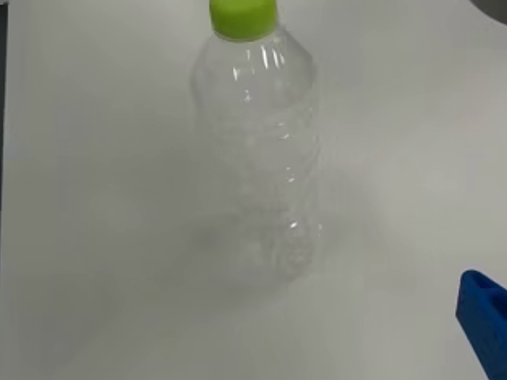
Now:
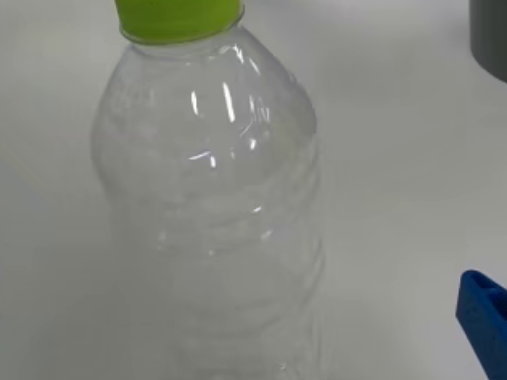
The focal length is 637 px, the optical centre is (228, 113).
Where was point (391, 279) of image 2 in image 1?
[371, 159]
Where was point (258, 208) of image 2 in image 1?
[281, 123]
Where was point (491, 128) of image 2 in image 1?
[464, 50]
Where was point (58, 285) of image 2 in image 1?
[143, 153]
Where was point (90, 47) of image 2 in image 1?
out of view
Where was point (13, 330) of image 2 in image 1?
[116, 182]
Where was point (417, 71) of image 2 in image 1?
out of view
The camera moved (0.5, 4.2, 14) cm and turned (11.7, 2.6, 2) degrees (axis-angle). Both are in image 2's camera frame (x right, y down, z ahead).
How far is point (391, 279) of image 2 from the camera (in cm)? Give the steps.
Same point in image 1: (371, 159)
Lens distortion: small
Without the rotation = (371, 159) rotated by (-11.7, -2.6, -2) degrees = (349, 288)
Parallax in x = 349 − 391 = -42 px
Pixels from centre = 349 − 228 = 121 px
Depth = (focal length × move right − pixels from centre × move ahead) ÷ parallax = (637 × 0.5 − 121 × 14) ÷ (-42) = (318.5 − 1694) ÷ (-42) = -1375.5 ÷ (-42) = 32.8 cm
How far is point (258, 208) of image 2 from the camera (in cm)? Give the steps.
Same point in image 1: (281, 123)
Lens distortion: small
Without the rotation = (281, 123) rotated by (-11.7, -2.6, -2) degrees = (255, 254)
Parallax in y = 254 − 208 = 46 px
Pixels from centre = 254 − 113 = 141 px
Depth = (focal length × move down − pixels from centre × move ahead) ÷ parallax = (637 × 4.2 − 141 × 14) ÷ 46 = (2675.4 − 1974) ÷ 46 = 701.4 ÷ 46 = 15.2 cm
